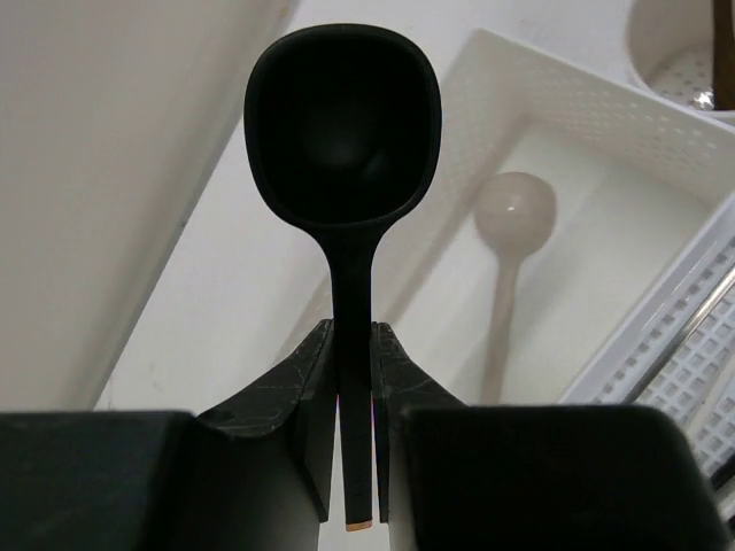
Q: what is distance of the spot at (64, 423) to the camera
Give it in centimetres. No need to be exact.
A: 3
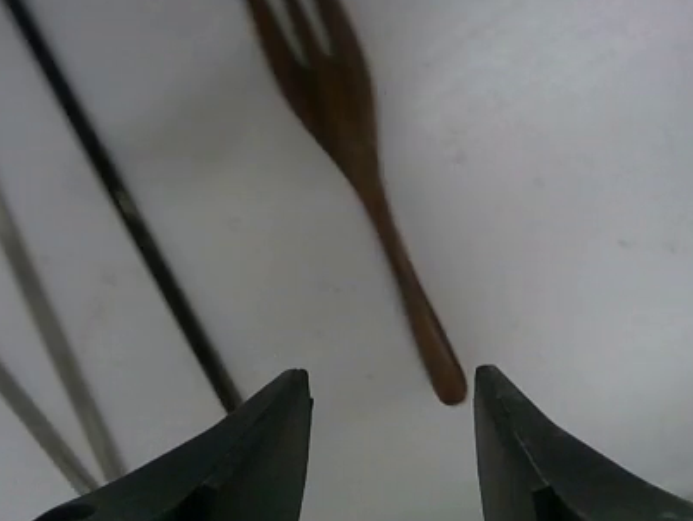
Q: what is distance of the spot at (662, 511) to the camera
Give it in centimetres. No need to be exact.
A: 7
